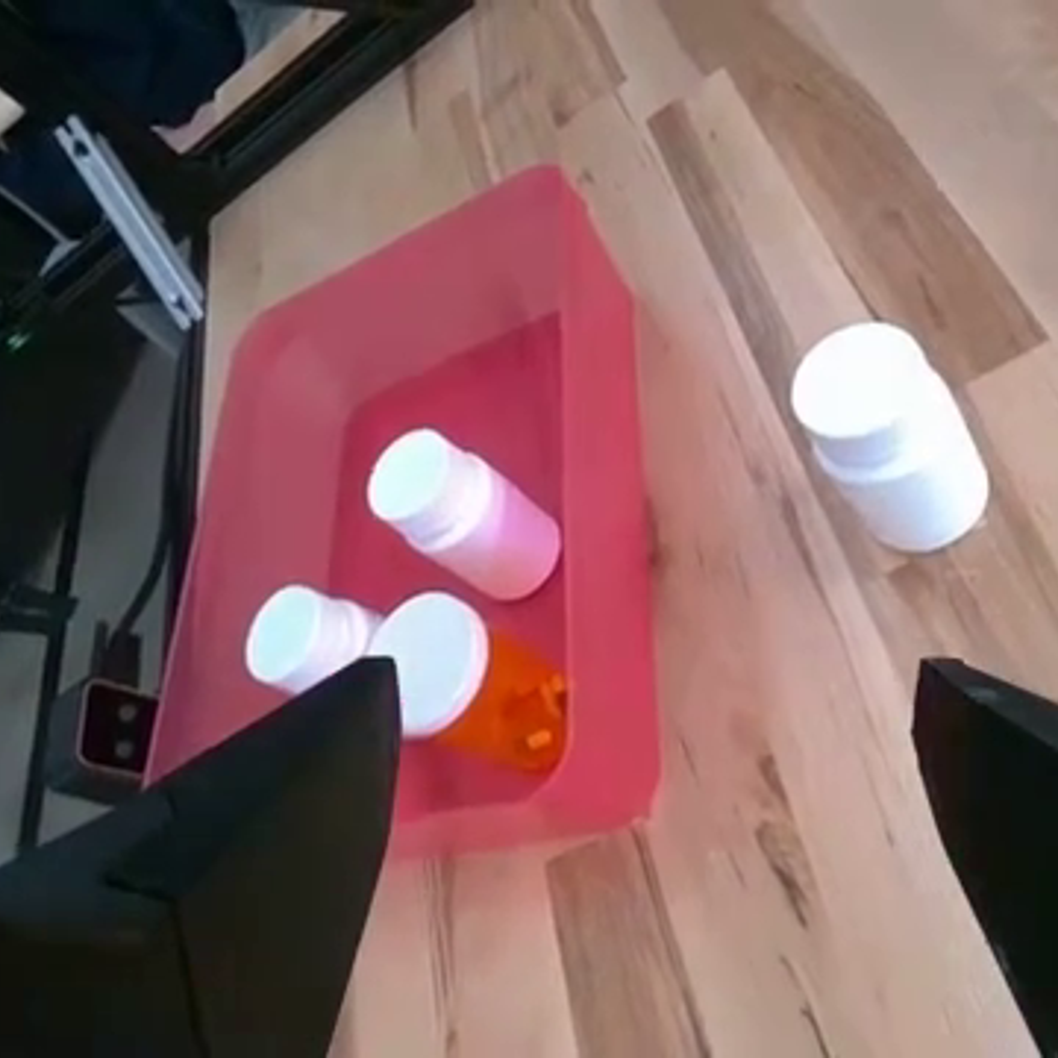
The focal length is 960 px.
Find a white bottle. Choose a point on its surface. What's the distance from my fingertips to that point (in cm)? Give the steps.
Where the fingertips would meet: at (673, 694), depth ≈ 10.9 cm
White bottle: at (874, 401), depth ≈ 24.7 cm
Ahead = object depth − fingertip depth = 24.7 − 10.9 = 13.8 cm
Right of the fingertips ≈ 6.5 cm
Down from the fingertips ≈ -5.2 cm
Total distance = √(ahead² + right² + down²) = √(13.8² + 6.5² + (-5.2)²) = 16.1 cm
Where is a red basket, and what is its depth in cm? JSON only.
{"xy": [462, 339], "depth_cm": 45.6}
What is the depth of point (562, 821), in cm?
28.6
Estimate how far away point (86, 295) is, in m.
0.74
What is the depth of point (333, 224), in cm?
59.5
